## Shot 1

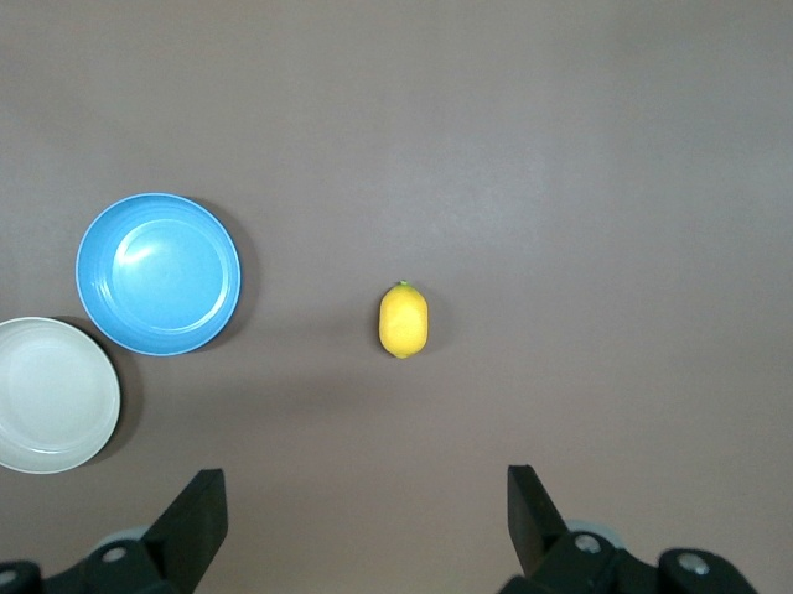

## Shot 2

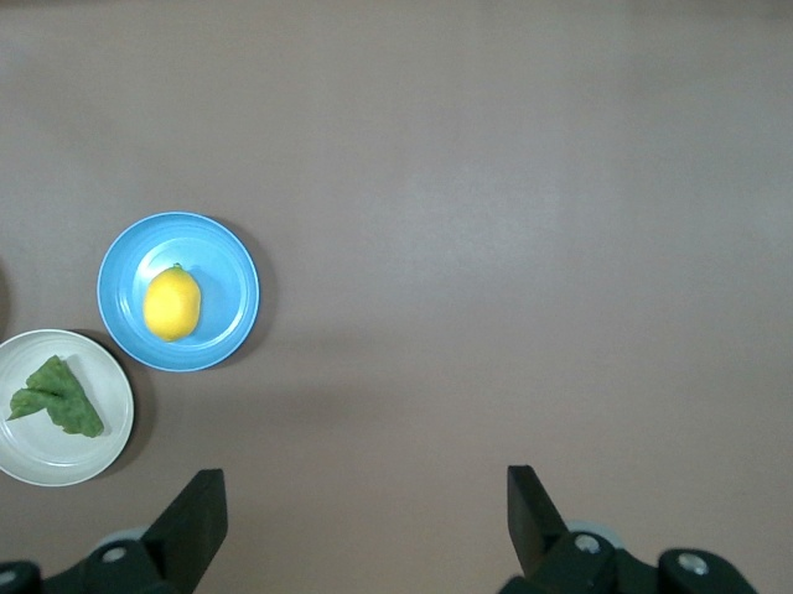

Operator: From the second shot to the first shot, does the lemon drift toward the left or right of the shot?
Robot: right
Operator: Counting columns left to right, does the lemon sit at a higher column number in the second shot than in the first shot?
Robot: no
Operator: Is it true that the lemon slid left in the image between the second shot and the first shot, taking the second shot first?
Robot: no
